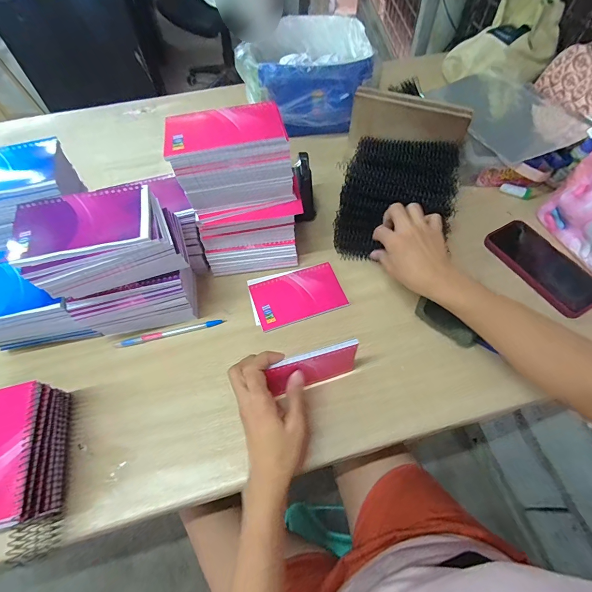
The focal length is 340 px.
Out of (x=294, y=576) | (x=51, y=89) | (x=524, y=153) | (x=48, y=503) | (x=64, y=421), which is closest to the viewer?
(x=48, y=503)

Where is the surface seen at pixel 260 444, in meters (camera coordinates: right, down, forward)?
(-0.036, 0.152, 0.344)

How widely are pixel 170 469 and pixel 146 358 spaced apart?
0.143 meters

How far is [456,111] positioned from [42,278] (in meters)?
0.632

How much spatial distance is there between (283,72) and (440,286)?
0.466 meters

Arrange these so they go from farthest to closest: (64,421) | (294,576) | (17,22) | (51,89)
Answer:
(51,89)
(17,22)
(294,576)
(64,421)

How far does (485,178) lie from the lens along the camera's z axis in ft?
2.008

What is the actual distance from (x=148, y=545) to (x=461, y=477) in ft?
3.663

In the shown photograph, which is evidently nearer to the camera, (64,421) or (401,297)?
(64,421)

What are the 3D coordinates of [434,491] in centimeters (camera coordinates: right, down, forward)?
(21.5, 30.4, 52.5)

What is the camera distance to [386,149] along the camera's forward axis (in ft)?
1.843

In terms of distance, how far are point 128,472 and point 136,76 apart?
2388 mm

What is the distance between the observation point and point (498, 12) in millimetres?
729

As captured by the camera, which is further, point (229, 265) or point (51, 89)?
point (51, 89)

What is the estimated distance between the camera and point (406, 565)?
1.278ft

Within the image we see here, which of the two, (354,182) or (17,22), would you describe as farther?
(17,22)

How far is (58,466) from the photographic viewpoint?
0.377 m

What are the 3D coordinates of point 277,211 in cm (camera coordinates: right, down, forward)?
(-2.5, -11.5, 45.9)

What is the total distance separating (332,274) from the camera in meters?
0.516

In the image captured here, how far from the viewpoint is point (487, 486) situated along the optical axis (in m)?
1.173

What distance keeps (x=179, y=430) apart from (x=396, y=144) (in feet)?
1.800

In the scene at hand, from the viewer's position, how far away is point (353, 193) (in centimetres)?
53.0

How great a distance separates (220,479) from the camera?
0.385 meters
